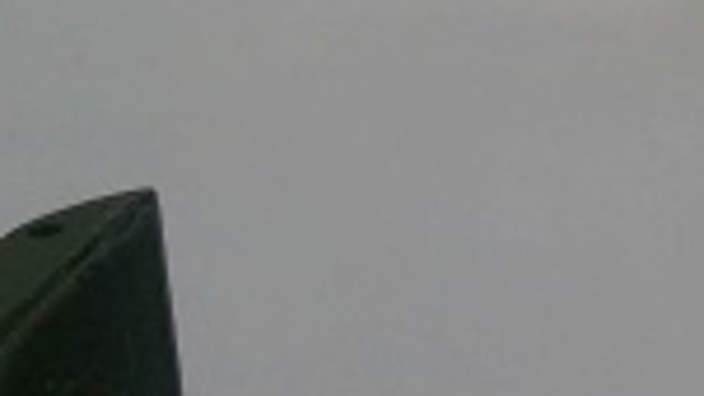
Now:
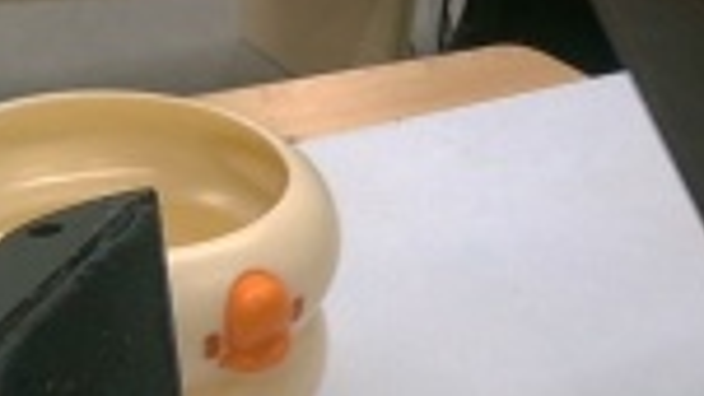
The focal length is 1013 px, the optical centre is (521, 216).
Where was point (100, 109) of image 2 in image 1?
out of view
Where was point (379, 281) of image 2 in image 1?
out of view
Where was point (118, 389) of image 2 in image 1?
on the gripper
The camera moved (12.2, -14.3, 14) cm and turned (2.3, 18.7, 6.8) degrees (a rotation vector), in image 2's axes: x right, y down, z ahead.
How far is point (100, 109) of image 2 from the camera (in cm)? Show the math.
In image 1: out of view, so can't triangulate
Estimated depth ~ 26.0 cm
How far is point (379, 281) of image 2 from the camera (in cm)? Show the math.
In image 1: out of view, so can't triangulate
Estimated depth ~ 38.7 cm
